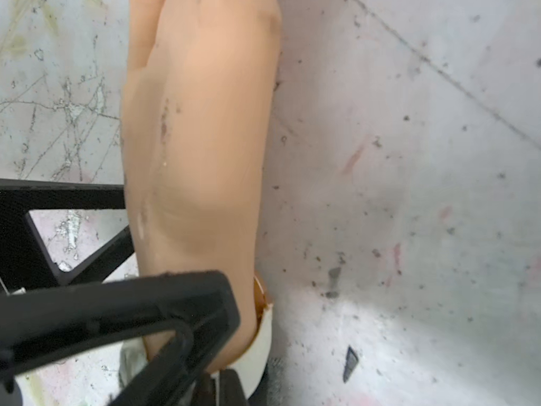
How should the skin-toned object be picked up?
Grip it gently around its sides
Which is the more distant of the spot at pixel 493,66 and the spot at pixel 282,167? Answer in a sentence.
From the camera's viewpoint, the farther of the spot at pixel 493,66 and the spot at pixel 282,167 is the spot at pixel 282,167.
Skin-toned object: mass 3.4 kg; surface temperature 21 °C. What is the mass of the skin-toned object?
3.4 kg
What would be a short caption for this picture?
Black gripper beside a scuffed, skin-toned object
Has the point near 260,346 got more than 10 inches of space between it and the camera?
no
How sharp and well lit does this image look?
It is fairly evenly lit but a little soft, with a faint shadow across the pale surface.
